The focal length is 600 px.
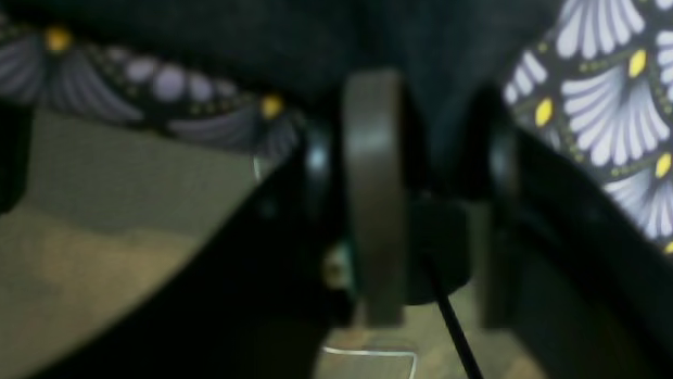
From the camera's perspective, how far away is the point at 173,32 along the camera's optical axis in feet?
0.36

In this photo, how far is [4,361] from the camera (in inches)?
41.18

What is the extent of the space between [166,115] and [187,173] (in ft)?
2.71

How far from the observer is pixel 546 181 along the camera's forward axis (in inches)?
3.24

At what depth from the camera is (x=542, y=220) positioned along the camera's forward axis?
3.02 inches

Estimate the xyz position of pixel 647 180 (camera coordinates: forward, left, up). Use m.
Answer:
(0.143, -0.080, 0.002)

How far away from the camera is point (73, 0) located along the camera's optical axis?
0.360ft

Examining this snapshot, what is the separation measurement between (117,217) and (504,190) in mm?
935

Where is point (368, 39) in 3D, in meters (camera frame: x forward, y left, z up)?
(0.108, -0.006, 0.027)

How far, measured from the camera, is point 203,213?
963mm

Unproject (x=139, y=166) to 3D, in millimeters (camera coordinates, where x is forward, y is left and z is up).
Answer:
(916, 278, 34)

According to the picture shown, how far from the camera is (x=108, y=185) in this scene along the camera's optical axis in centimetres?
92.5

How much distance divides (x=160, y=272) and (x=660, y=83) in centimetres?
95.1

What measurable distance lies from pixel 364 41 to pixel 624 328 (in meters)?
0.07

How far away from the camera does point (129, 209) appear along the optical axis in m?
0.95

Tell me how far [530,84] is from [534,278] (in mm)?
65

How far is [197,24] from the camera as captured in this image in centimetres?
10.8
